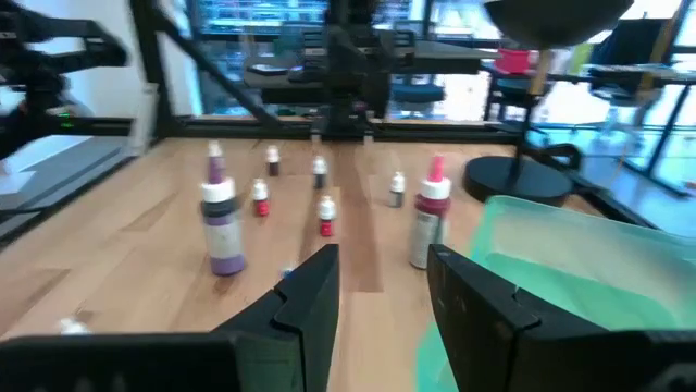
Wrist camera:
tool-frame move to the teal bin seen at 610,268 = 24 centimeters to the right, 13 centimeters down, 21 centimeters forward
forward gripper travel left to the small whitish cap seen at 327,206 = 28 centimeters
the small bottle seen at 436,185 axial distance ahead of gripper = 21 centimeters
